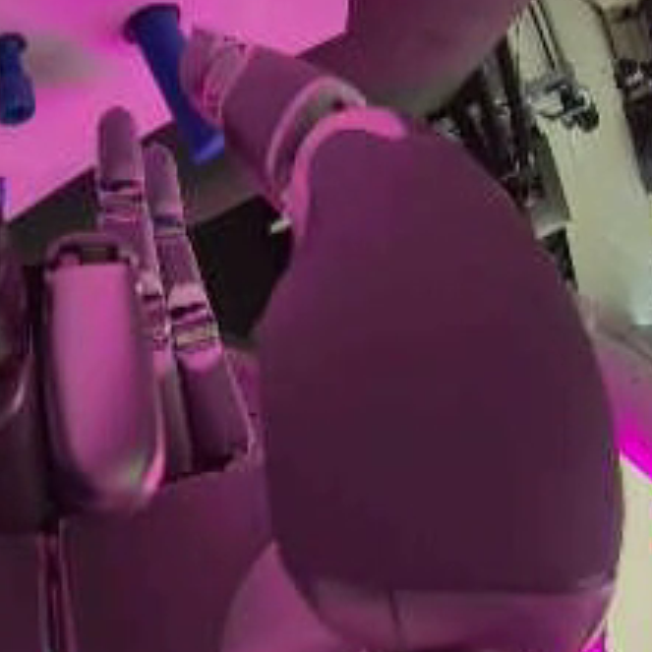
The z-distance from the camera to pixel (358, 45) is 249 millimeters.
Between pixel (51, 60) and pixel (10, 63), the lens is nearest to pixel (10, 63).
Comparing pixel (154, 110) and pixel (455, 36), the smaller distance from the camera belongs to pixel (154, 110).
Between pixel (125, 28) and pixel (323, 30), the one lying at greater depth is pixel (323, 30).
